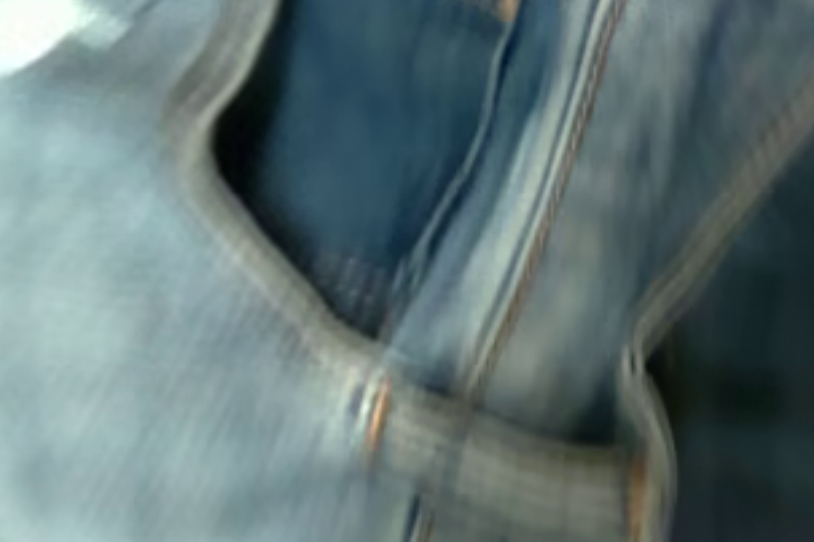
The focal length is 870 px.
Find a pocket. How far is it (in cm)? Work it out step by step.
Pixel: (350, 130)
Endpoints: (261, 59), (482, 134)
Span in the image = √((482 − 261)² + (134 − 59)²) = 233 px
Real span ≈ 5.4 cm
Depth = focal length × real span ÷ span in the image = 870 × 5.4 ÷ 233 = 20.2 cm
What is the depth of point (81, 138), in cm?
22.5
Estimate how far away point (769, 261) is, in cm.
16.6
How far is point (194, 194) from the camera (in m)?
0.216
